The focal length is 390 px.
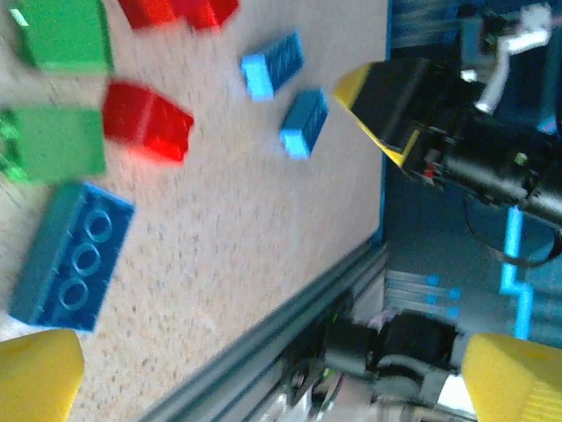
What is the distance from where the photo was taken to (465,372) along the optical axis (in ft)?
0.311

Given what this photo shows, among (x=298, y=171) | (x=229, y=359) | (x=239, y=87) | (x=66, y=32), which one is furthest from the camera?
(x=298, y=171)

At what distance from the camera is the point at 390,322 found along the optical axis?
1.461 feet

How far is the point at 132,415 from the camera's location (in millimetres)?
231

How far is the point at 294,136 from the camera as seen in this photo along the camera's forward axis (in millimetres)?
348

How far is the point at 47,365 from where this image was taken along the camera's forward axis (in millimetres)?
79

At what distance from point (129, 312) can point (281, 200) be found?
0.188 meters

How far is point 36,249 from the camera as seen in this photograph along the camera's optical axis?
16.6cm

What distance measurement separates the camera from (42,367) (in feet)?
0.255

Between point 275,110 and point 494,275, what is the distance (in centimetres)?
52.4

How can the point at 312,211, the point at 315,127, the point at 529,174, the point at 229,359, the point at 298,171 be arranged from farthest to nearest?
the point at 312,211
the point at 298,171
the point at 315,127
the point at 229,359
the point at 529,174

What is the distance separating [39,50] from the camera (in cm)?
15.1

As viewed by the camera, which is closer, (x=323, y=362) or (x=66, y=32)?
(x=66, y=32)

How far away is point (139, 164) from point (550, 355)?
203mm

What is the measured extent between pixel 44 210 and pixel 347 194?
0.413 m

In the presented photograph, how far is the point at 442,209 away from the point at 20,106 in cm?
66.4

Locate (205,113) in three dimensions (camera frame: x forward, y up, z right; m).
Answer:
(0.266, 0.068, -0.052)

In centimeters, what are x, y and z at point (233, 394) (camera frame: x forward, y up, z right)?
(32.9, -15.7, -4.1)

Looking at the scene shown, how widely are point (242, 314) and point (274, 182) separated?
0.398 ft

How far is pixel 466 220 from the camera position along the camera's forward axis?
668 millimetres

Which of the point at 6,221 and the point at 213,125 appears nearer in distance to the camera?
the point at 6,221

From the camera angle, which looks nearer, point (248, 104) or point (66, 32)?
point (66, 32)

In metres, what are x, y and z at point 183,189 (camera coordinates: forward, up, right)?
(0.254, 0.014, -0.064)
